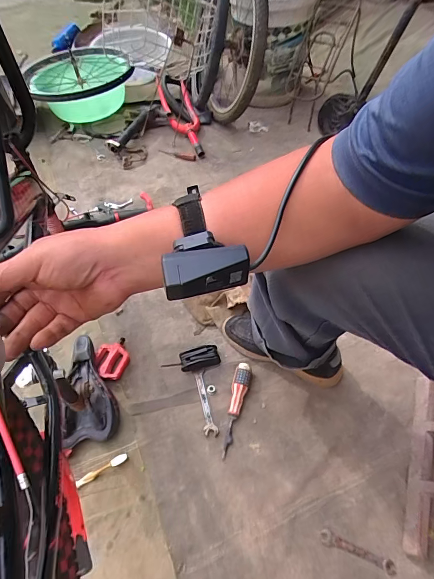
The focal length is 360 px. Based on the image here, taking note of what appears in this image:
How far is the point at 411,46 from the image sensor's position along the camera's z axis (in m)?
1.33

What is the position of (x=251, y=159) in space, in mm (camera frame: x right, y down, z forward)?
(117, -441, 1232)

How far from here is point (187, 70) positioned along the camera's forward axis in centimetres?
126.8

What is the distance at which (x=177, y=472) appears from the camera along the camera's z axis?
67.3cm

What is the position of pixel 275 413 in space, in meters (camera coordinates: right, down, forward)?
(0.120, 0.252, 0.730)

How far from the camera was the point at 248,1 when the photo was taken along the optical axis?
3.326 feet

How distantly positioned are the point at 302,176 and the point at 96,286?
19.6 cm

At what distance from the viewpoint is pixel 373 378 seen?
0.77 meters

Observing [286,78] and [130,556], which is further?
[286,78]

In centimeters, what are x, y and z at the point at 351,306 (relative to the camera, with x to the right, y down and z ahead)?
(14.5, 1.9, 38.8)

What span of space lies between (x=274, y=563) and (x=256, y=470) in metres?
0.14

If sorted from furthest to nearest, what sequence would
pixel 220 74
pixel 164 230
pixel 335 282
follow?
pixel 220 74
pixel 335 282
pixel 164 230

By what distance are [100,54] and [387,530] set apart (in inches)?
66.16

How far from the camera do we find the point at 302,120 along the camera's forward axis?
4.154ft

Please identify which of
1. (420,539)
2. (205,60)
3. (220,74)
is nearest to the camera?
(420,539)

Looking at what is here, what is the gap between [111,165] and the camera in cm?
124.0

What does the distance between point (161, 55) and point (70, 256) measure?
117.2cm

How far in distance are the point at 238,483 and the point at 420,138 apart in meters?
0.63

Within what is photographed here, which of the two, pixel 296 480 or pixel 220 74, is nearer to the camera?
pixel 296 480

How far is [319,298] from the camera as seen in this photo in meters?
0.40

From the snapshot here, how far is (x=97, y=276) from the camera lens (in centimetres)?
29.9

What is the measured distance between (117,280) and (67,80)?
1361 mm

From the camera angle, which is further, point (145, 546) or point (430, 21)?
point (430, 21)
